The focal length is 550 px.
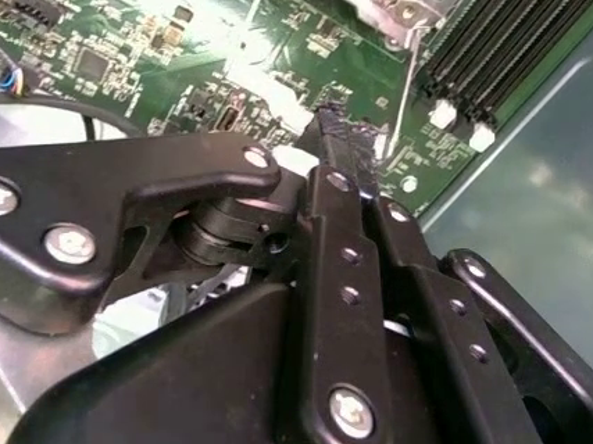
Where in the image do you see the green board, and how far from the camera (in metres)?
[97, 9], 0.208 metres

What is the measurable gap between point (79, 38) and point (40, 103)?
3.2 centimetres

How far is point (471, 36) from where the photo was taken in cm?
21.2

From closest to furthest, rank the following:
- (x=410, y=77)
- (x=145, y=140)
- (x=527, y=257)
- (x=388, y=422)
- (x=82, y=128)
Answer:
(x=388, y=422)
(x=145, y=140)
(x=527, y=257)
(x=410, y=77)
(x=82, y=128)

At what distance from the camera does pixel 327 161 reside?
0.450 ft

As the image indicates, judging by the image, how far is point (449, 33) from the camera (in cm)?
21.2

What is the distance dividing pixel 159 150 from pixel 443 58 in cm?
15.3

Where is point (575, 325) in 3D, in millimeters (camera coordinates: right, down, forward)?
(84, 31, 168)

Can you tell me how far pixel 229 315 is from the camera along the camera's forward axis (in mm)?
78

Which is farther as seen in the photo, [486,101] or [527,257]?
[486,101]

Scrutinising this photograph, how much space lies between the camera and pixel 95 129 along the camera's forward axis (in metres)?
0.250

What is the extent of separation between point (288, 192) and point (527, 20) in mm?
143

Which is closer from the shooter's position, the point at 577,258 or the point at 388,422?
the point at 388,422

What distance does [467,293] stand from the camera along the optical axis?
10.3 centimetres

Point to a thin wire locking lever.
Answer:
(408,86)

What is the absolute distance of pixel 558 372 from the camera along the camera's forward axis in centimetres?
10.1

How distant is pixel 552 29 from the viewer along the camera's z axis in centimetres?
20.9

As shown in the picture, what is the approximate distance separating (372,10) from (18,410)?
0.573ft

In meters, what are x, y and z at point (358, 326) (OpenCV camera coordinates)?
(0.009, 0.015, 0.079)
